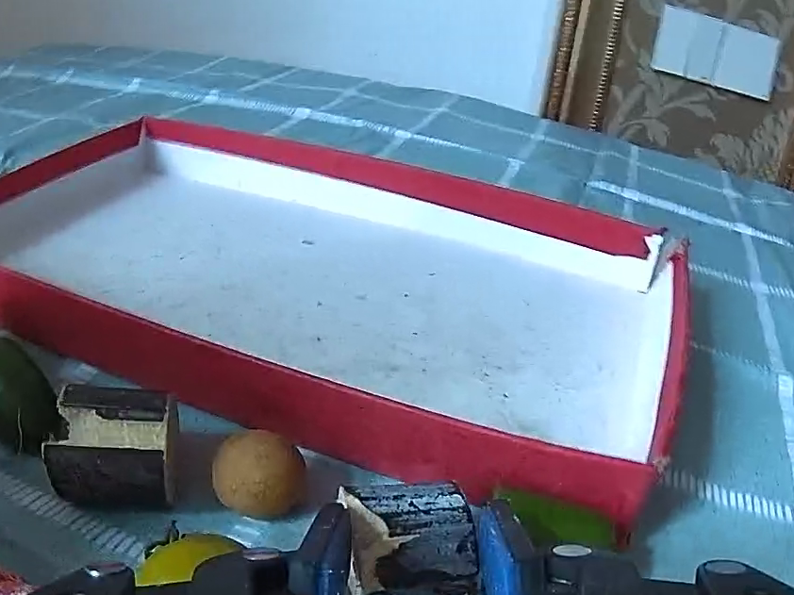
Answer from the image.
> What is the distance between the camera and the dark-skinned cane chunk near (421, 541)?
Around 136 mm.
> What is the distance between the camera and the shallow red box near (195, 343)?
Around 210 mm.
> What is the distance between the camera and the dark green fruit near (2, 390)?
Around 195 mm.
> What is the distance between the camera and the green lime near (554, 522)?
Around 193 mm.
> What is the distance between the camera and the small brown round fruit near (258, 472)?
Around 189 mm.
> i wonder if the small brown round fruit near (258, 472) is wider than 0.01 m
Yes.
